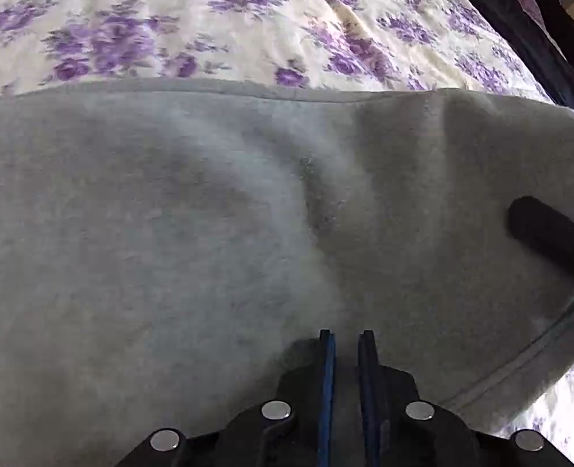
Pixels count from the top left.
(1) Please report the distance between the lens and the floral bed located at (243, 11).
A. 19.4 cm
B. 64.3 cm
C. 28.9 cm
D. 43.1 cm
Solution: A
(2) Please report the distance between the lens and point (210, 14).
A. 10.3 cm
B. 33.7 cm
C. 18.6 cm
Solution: C
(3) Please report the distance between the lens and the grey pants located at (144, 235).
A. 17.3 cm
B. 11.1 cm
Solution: B
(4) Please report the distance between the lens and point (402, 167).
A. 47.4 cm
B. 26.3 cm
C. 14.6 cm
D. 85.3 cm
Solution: C
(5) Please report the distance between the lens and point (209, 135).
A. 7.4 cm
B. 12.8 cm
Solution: B
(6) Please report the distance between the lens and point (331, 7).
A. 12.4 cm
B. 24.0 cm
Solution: B
